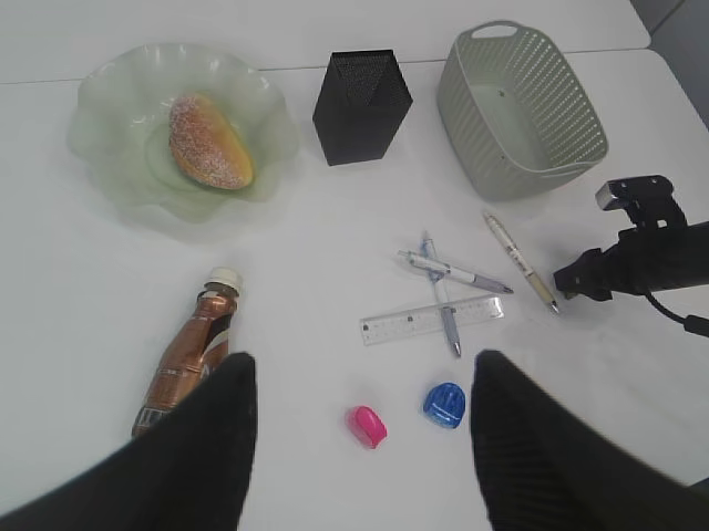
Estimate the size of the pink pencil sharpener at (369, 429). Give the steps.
Actual size: about 3.8 cm
Opposite edges: (351, 410), (381, 441)
Size in pixels = sqrt((381 - 351)^2 + (441 - 410)^2) = 43 px
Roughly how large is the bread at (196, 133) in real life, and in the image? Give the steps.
Actual size: about 10.7 cm
Opposite edges: (174, 102), (235, 188)
Size in pixels = sqrt((235 - 174)^2 + (188 - 102)^2) = 105 px
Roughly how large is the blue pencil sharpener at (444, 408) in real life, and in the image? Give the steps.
Actual size: about 4.3 cm
Opposite edges: (437, 423), (456, 384)
Size in pixels = sqrt((456 - 437)^2 + (423 - 384)^2) = 43 px
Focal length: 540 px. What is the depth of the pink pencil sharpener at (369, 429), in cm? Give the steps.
Distance from the camera = focal length * actual size / size in pixels = 540 * 3.8 / 43 = 47.7 cm
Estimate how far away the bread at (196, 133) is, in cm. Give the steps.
Distance from the camera = focal length * actual size / size in pixels = 540 * 10.7 / 105 = 55.0 cm
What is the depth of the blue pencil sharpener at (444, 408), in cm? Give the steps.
Distance from the camera = focal length * actual size / size in pixels = 540 * 4.3 / 43 = 54.0 cm
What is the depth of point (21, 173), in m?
0.546
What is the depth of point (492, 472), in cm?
10.5
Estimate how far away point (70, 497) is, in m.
0.068
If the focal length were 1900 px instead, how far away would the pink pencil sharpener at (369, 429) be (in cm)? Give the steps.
Distance from the camera = focal length * actual size / size in pixels = 1900 * 3.8 / 43 = 167.9 cm
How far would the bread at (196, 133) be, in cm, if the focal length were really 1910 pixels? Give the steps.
Distance from the camera = focal length * actual size / size in pixels = 1910 * 10.7 / 105 = 194.6 cm
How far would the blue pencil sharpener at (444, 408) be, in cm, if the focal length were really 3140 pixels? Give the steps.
Distance from the camera = focal length * actual size / size in pixels = 3140 * 4.3 / 43 = 314.0 cm
